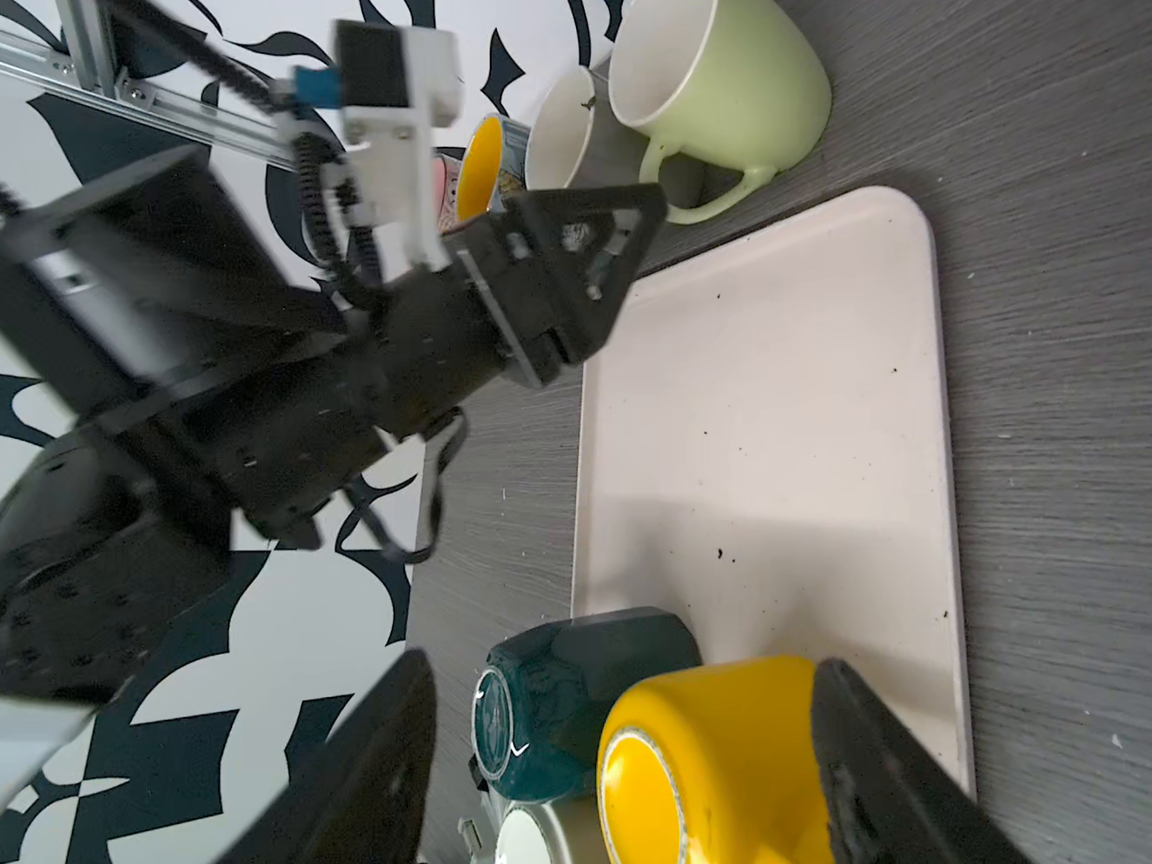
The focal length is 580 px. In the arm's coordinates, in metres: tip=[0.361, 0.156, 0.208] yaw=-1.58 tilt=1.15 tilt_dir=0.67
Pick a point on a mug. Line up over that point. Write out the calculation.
Mug: at (714, 73)
Going straight down, the gripper lands at: (1090, 627)
Error right in the image ≈ -0.068 m
Error up in the image ≈ 0.217 m
Image right, in the arm's axes = (cos(yaw), sin(yaw)) = (cos(-1.58), sin(-1.58)) = (-0.009, -1.000)
Image up, in the arm's axes = (-sin(yaw), cos(yaw)) = (1.000, -0.009)
Move = error right × image right + error up × image up = -0.068 × (-0.009, -1.000) + 0.217 × (1.000, -0.009) = (0.218, 0.066) m
Target = tip + move = (0.361, 0.156) + (0.218, 0.066) = (0.579, 0.222) m
Length of the move = √(0.218² + 0.066²) = 0.228 m
Already lined up (within 0.02 m)? 0.228 ≥ 0.02, so no
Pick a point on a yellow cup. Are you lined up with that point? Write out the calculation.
Yellow cup: at (708, 779)
Going straight down, the gripper lands at: (1090, 627)
Error right in the image ≈ -0.092 m
Error up in the image ≈ -0.048 m
Image right, in the arm's axes = (cos(yaw), sin(yaw)) = (cos(-1.58), sin(-1.58)) = (-0.009, -1.000)
Image up, in the arm's axes = (-sin(yaw), cos(yaw)) = (1.000, -0.009)
Move = error right × image right + error up × image up = -0.092 × (-0.009, -1.000) + (-0.048) × (1.000, -0.009) = (-0.047, 0.092) m
Target = tip + move = (0.361, 0.156) + (-0.047, 0.092) = (0.314, 0.248) m
Length of the move = √((-0.047)² + 0.092²) = 0.103 m
Lined up (within 0.02 m)? 0.103 ≥ 0.02, so no
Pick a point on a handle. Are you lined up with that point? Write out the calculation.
Handle: at (662, 149)
Going straight down, the gripper lands at: (1090, 627)
Error right in the image ≈ -0.108 m
Error up in the image ≈ 0.203 m
Image right, in the arm's axes = (cos(yaw), sin(yaw)) = (cos(-1.58), sin(-1.58)) = (-0.009, -1.000)
Image up, in the arm's axes = (-sin(yaw), cos(yaw)) = (1.000, -0.009)
Move = error right × image right + error up × image up = -0.108 × (-0.009, -1.000) + 0.203 × (1.000, -0.009) = (0.204, 0.106) m
Target = tip + move = (0.361, 0.156) + (0.204, 0.106) = (0.565, 0.262) m
Length of the move = √(0.204² + 0.106²) = 0.230 m
Lined up (within 0.02 m)? 0.230 ≥ 0.02, so no
